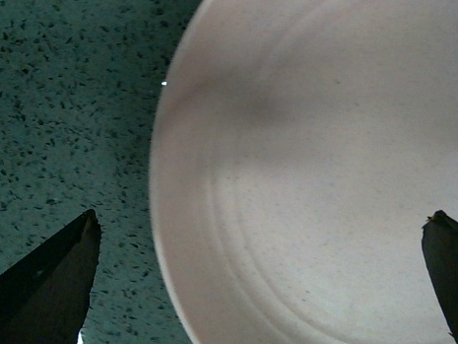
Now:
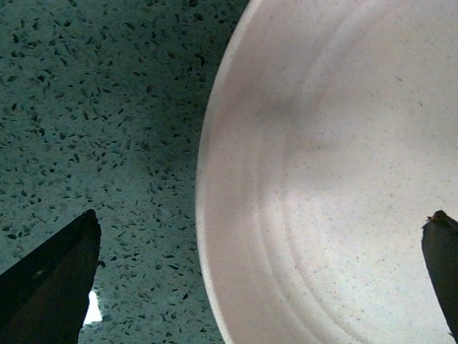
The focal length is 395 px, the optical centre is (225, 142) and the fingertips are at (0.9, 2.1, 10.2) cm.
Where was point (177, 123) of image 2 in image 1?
[143, 115]
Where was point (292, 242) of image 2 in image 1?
[242, 224]
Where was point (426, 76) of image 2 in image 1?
[362, 80]
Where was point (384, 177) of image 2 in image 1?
[325, 168]
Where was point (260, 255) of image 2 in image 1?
[212, 235]
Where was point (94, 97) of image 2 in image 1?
[70, 89]
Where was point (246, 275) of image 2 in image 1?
[200, 252]
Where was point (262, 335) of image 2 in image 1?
[213, 308]
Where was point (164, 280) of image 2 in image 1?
[127, 257]
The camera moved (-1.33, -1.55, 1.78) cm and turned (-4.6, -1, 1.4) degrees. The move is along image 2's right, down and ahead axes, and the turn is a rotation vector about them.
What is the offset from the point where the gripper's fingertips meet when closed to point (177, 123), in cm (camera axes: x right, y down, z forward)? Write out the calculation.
Match in image 1: (143, 115)
Lens distortion: small
Without the rotation = (143, 115) rotated by (4.6, 1, -1.4) degrees = (148, 85)
Disparity in y = 85 - 123 = -38 px
Pixels from centre = 85 - 142 = -57 px
Depth = (focal length * move down - pixels from centre * move ahead) / disparity = (395 * (-1.55) - (-57) * 1.78) / (-38) = (-612.25 - (-101.46)) / (-38) = -510.79 / (-38) = 13.4 cm
Right of the camera = (x - centre x) * depth / focal length = (177 - 225) * 13.4 / 395 = -1.6 cm
Down from the camera = (y - centre y) * depth / focal length = (123 - 142) * 13.4 / 395 = -0.6 cm
Offset = (right, down, depth) - fingertips = (-1.6, -0.6, 13.4) - (0.9, 2.1, 10.2) = (-2.5, -2.7, 3.2) cm
Would the fingertips close on that exact spot? no
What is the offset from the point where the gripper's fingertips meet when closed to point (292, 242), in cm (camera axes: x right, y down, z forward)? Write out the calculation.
Match in image 1: (242, 224)
Lens distortion: small
Without the rotation = (242, 224) rotated by (4.6, 1, -1.4) degrees = (250, 191)
Disparity in y = 191 - 242 = -51 px
Pixels from centre = 191 - 142 = 49 px
Depth = (focal length * move down - pixels from centre * move ahead) / disparity = (395 * (-1.55) - 49 * 1.78) / (-51) = (-612.25 - 87.22) / (-51) = -699.47 / (-51) = 13.7 cm
Right of the camera = (x - centre x) * depth / focal length = (292 - 225) * 13.7 / 395 = 2.3 cm
Down from the camera = (y - centre y) * depth / focal length = (242 - 142) * 13.7 / 395 = 3.5 cm
Offset = (right, down, depth) - fingertips = (2.3, 3.5, 13.7) - (0.9, 2.1, 10.2) = (1.4, 1.4, 3.5) cm
Would the fingertips close on that exact spot? no
